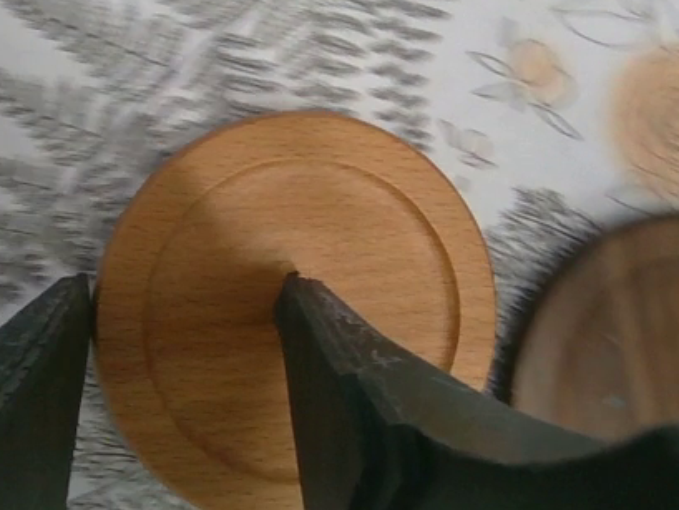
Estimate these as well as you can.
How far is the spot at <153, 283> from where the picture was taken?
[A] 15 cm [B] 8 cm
[A] 15 cm

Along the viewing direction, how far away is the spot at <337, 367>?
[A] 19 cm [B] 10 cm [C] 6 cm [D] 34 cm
[B] 10 cm

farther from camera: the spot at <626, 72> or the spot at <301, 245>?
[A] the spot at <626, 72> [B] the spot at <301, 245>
[A] the spot at <626, 72>

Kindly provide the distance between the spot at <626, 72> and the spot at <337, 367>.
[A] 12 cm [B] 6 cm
[A] 12 cm

